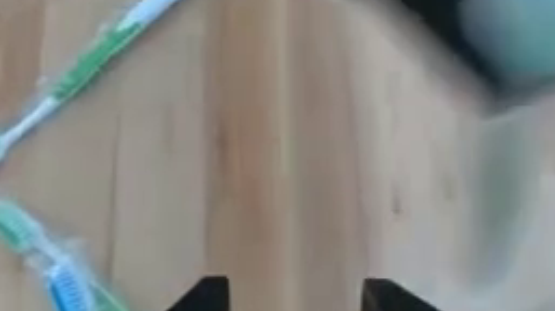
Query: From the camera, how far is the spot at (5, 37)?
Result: Around 37.5 cm.
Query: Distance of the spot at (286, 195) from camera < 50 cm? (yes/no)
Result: Yes.
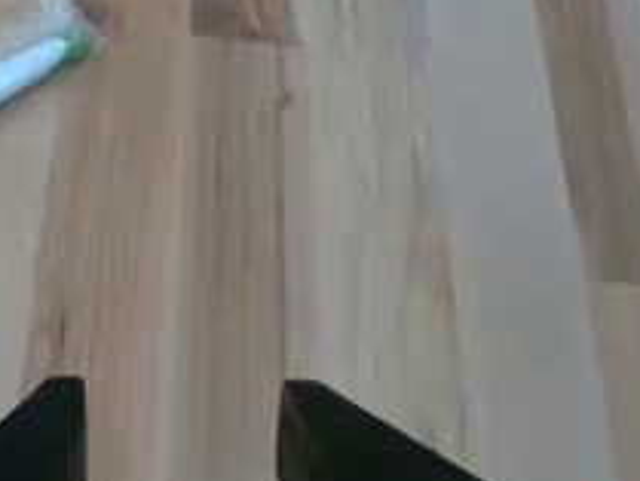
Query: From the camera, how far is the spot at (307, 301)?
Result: Around 31.5 cm.
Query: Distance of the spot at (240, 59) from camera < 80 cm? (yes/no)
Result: Yes.
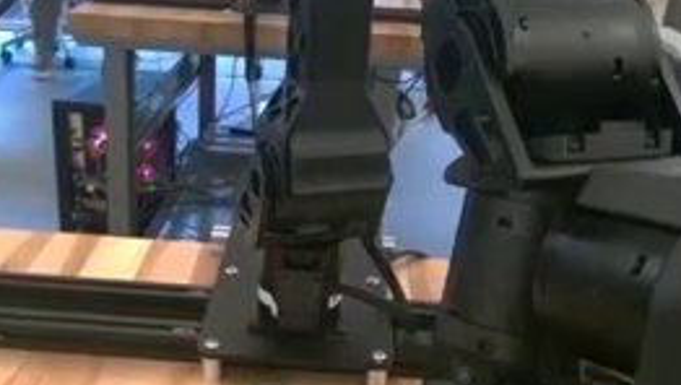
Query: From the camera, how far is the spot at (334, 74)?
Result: Around 48.5 cm.
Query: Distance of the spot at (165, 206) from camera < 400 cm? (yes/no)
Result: Yes.
